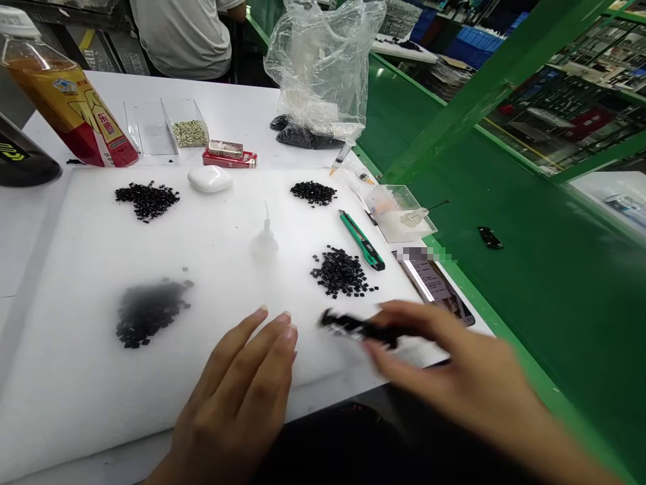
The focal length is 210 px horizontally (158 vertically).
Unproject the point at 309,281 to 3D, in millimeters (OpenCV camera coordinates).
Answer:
(-17, 65, 263)

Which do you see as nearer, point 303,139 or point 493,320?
point 493,320

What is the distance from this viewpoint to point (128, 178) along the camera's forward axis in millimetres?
265

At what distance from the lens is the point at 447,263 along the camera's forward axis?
424 millimetres

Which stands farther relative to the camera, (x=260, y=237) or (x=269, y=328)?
(x=260, y=237)

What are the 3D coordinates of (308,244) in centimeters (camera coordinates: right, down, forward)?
(-2.1, 0.3, 29.5)

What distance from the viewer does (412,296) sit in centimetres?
29.9

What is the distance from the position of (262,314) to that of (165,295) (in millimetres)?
114

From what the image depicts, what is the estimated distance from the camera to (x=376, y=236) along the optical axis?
34.5 centimetres

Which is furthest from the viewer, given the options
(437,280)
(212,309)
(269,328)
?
(437,280)

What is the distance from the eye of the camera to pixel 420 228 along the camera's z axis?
1.161ft

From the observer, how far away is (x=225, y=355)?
0.505 ft

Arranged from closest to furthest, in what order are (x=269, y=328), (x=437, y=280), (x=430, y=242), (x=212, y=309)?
(x=269, y=328) → (x=212, y=309) → (x=437, y=280) → (x=430, y=242)

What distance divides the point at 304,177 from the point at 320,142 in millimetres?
163

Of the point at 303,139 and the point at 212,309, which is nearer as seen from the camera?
the point at 212,309

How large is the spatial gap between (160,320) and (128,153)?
33.5 centimetres

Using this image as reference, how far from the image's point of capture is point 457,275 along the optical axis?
0.401m

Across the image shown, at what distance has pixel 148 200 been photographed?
252mm

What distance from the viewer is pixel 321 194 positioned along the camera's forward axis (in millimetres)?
353

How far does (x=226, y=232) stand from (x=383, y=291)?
9.11 inches

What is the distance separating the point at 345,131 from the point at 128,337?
22.77 inches

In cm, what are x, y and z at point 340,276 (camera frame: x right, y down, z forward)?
(2.1, 5.8, 27.3)

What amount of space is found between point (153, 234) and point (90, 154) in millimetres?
196
